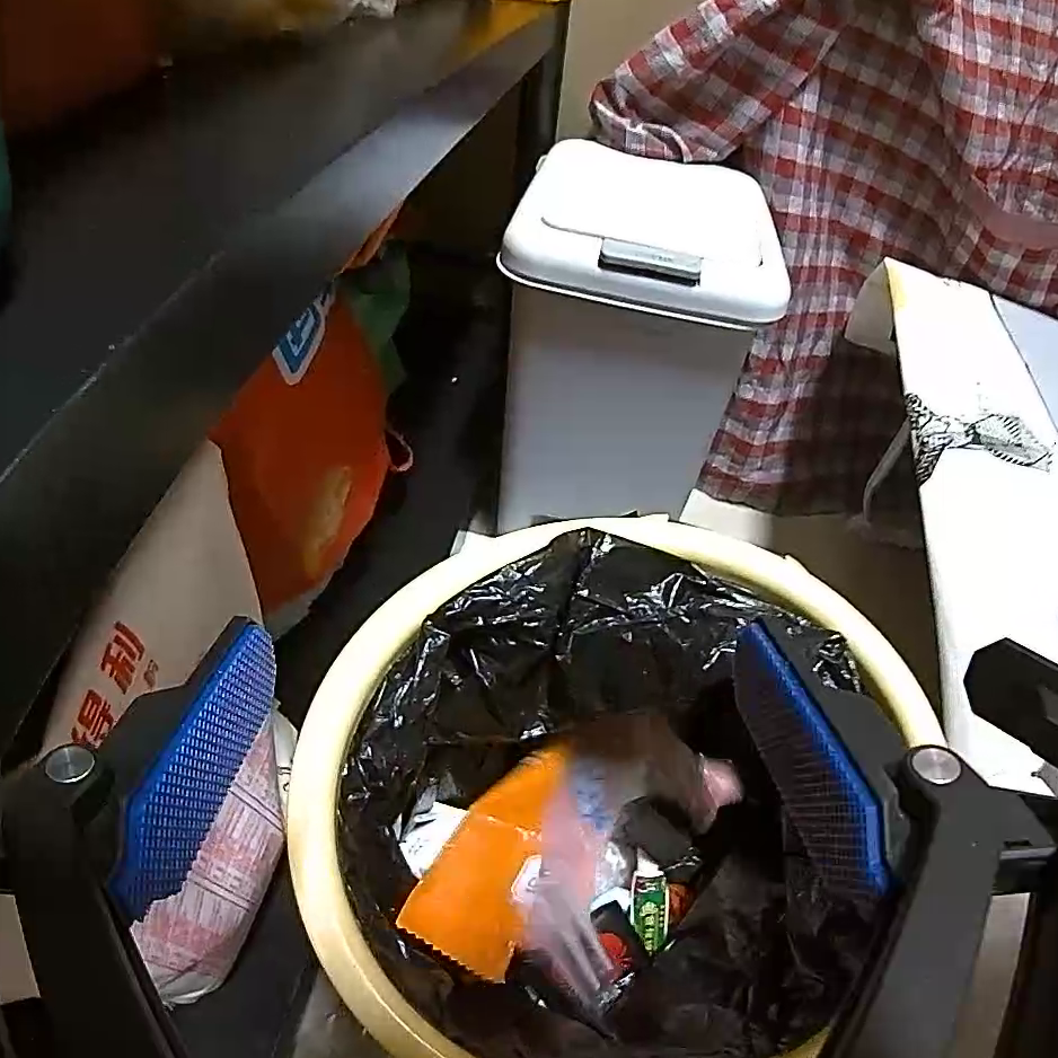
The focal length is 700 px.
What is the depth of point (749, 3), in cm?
44.4
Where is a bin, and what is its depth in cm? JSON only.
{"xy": [646, 272], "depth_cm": 41.4}
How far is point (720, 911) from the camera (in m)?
0.32
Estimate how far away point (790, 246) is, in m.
0.57
